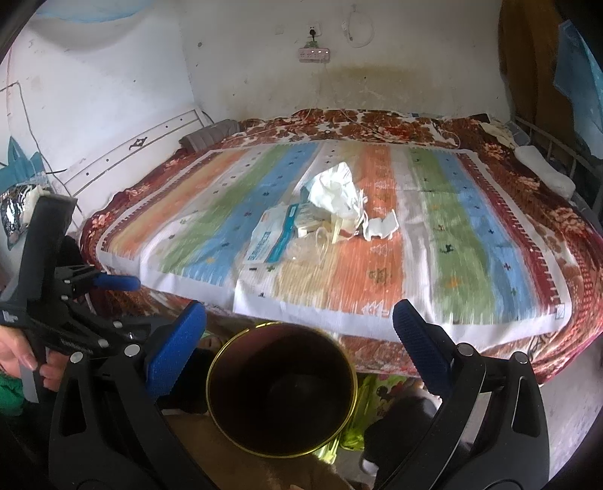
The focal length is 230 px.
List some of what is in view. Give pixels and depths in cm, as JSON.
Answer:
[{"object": "striped mat", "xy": [445, 241], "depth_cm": 41.9}]

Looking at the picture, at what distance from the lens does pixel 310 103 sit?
126.5 centimetres

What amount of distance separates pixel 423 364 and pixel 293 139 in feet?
3.888

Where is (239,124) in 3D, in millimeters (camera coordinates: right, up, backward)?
(-404, 774, -1402)

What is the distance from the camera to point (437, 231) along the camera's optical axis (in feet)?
1.466

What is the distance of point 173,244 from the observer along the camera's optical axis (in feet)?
1.796

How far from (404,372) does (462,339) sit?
0.152 metres

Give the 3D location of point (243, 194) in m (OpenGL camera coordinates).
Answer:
(-0.175, 0.137, -0.704)

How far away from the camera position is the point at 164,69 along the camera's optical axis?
3.587ft

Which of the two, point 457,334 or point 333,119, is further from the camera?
point 333,119

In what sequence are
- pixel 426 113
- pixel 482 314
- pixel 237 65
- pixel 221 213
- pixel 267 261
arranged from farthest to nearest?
1. pixel 237 65
2. pixel 426 113
3. pixel 221 213
4. pixel 267 261
5. pixel 482 314

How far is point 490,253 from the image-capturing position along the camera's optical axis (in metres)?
0.358

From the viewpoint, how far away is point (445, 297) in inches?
12.91

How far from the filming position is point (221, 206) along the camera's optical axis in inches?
26.26

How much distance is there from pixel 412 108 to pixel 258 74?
982 mm

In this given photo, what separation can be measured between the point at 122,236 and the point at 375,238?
30.59 inches

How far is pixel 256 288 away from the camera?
407 millimetres

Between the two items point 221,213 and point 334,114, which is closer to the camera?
point 221,213
